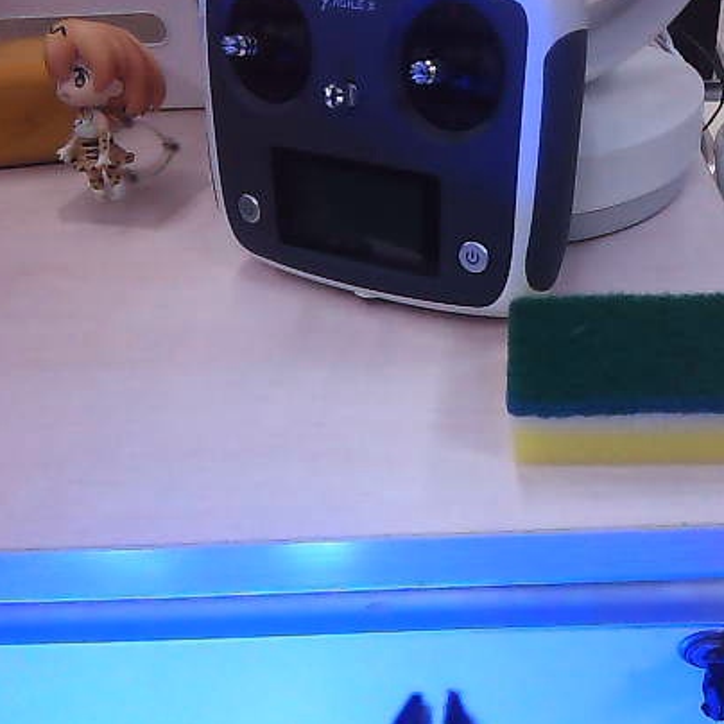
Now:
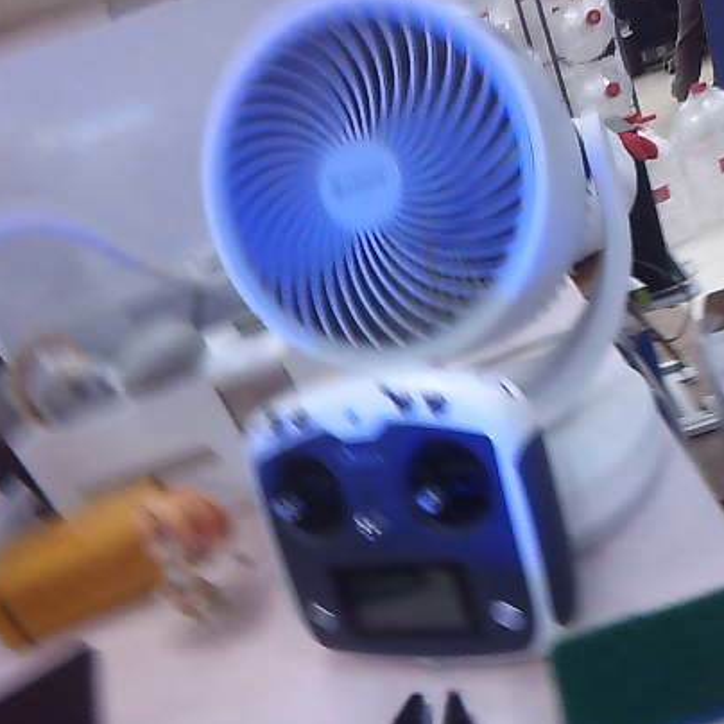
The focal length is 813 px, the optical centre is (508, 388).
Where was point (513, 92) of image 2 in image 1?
out of view
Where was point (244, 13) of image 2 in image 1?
out of view
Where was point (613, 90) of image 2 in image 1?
out of view
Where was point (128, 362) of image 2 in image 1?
out of view
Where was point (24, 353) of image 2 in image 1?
out of view
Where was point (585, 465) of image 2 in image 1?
[607, 135]
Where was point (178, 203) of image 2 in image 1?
out of view
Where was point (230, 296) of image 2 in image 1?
out of view
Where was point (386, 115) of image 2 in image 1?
out of view
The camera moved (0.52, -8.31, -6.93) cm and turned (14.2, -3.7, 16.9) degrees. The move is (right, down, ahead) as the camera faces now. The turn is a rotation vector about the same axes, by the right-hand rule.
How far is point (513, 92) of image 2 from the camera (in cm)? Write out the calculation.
In image 1: out of view, so can't triangulate
Depth ≈ 39.7 cm
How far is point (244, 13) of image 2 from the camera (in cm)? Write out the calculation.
In image 1: out of view, so can't triangulate
Depth ≈ 88.0 cm
